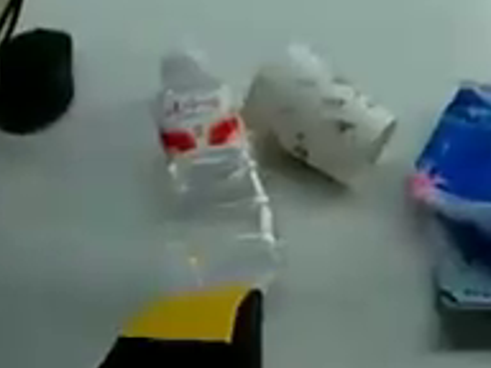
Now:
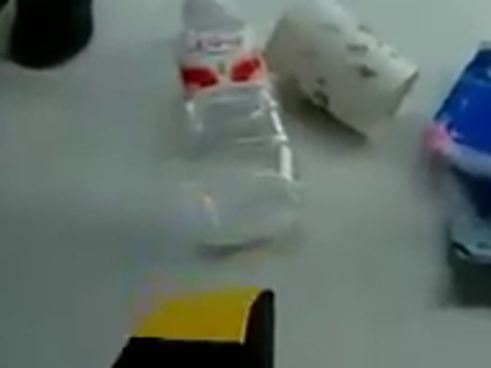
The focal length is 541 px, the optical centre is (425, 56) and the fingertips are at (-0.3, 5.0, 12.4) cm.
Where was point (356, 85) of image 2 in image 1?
[335, 138]
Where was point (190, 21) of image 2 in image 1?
[168, 81]
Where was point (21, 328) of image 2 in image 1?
out of view
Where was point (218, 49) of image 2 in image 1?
[195, 112]
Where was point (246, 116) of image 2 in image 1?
[227, 177]
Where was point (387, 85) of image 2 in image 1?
[365, 136]
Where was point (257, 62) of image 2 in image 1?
[234, 122]
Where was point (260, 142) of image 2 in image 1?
[240, 206]
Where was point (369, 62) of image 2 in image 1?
[346, 115]
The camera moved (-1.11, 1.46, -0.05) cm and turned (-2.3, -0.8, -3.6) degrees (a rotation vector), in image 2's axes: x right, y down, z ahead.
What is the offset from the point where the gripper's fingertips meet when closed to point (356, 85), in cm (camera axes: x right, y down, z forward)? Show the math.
Same point in image 1: (335, 138)
Lens distortion: small
Without the rotation = (335, 138) rotated by (2.3, 0.8, 3.6) degrees = (339, 110)
Shift in y = 110 - 85 = 25 px
Pixels from centre = 110 - 56 = 54 px
Depth = (focal length * move down - pixels from centre * move ahead) / shift = (541 * 1.46 - 54 * (-0.05)) / 25 = (789.86 - (-2.7)) / 25 = 792.56 / 25 = 31.7 cm
Right of the camera = (x - centre x) * depth / focal length = (356 - 425) * 31.7 / 541 = -4.0 cm
Down from the camera = (y - centre y) * depth / focal length = (85 - 56) * 31.7 / 541 = 1.7 cm
From the fingertips = (right, down, depth) - fingertips = (-4.0, 1.7, 31.7) - (-0.3, 5.0, 12.4) = (-3.7, -3.3, 19.3) cm
Between the fingers? no
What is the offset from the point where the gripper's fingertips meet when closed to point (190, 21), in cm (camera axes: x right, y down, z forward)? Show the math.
Same point in image 1: (168, 81)
Lens distortion: too large to triangulate
Depth ~ 31.2 cm
Right of the camera ~ -14.5 cm
Down from the camera ~ -2.2 cm
From the fingertips = (right, down, depth) - fingertips = (-14.5, -2.2, 31.2) - (-0.3, 5.0, 12.4) = (-14.2, -7.2, 18.8) cm
Between the fingers? no
